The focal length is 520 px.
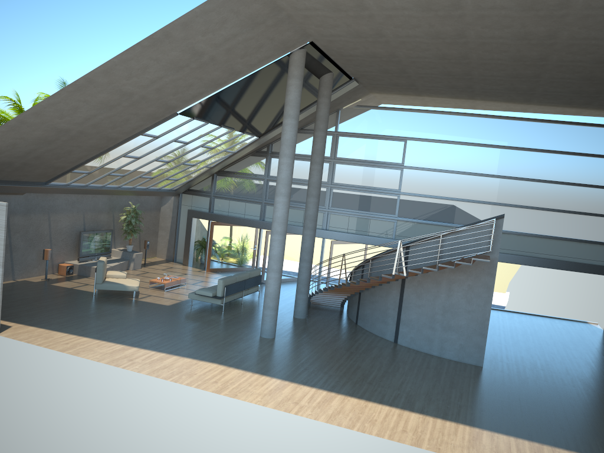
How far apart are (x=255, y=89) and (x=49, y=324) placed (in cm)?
753

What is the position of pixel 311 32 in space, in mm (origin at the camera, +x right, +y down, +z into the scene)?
(200, -4249, 11471)

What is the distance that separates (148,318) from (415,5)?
947 cm

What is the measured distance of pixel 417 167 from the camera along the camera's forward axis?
17650 millimetres

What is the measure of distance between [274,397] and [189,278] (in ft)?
33.3

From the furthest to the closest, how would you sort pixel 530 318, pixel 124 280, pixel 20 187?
pixel 530 318 > pixel 124 280 > pixel 20 187

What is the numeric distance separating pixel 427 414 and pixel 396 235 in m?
9.29

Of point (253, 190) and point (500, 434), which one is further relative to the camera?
point (253, 190)

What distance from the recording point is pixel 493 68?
12.7m

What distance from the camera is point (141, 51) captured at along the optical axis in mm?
9770

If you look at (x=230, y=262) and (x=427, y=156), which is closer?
(x=427, y=156)

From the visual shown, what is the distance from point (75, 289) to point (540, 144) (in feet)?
49.8

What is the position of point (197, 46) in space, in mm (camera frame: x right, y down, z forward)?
(-2063, -3571, 10366)

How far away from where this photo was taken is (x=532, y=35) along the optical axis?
10007 millimetres

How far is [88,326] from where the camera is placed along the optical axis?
12.1 m

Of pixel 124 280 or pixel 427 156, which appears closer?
pixel 124 280

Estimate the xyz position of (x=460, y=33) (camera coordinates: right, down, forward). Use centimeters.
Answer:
(315, -383, 1042)

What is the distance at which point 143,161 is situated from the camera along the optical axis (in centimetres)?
1602

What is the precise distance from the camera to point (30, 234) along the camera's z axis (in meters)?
16.0

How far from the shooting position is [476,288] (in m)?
12.3

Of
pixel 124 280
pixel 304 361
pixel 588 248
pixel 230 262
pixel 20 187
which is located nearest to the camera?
pixel 304 361

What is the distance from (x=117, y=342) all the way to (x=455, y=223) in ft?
37.4

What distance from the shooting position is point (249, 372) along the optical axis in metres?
10.4
